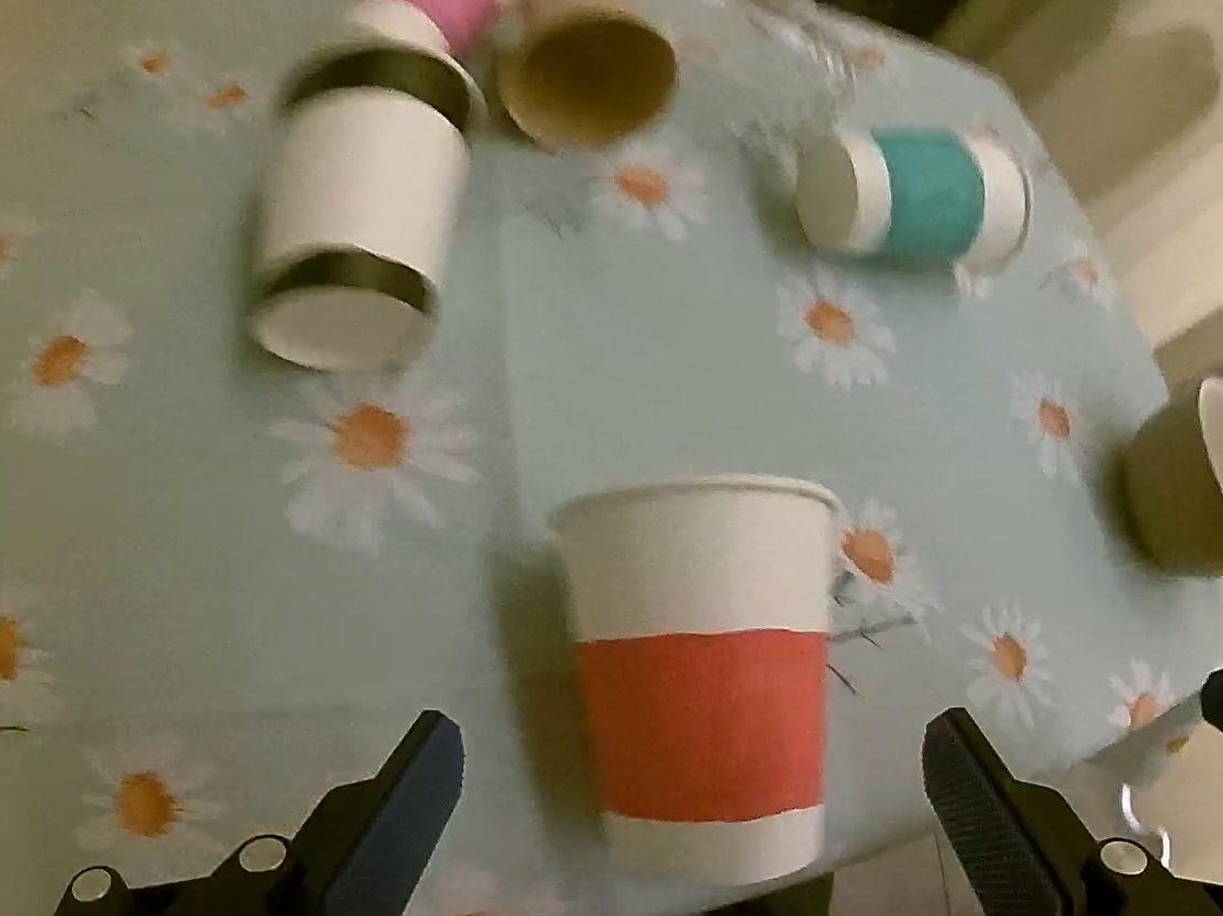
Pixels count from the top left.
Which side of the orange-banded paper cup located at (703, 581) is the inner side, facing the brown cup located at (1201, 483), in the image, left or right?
Right

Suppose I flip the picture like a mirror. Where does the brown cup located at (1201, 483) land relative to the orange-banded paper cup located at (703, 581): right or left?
Left

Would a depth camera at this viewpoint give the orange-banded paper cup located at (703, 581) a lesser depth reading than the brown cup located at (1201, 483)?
Yes

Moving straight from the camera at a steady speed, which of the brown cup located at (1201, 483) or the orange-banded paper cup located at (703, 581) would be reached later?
The brown cup

